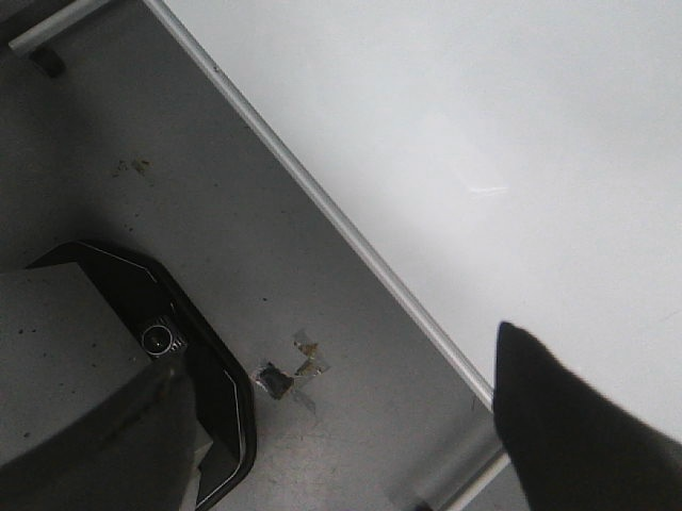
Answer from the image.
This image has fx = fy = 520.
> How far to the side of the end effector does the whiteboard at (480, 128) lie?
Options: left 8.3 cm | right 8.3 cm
right 8.3 cm
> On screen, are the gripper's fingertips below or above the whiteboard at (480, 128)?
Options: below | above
below
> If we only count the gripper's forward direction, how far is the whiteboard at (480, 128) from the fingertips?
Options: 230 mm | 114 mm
230 mm
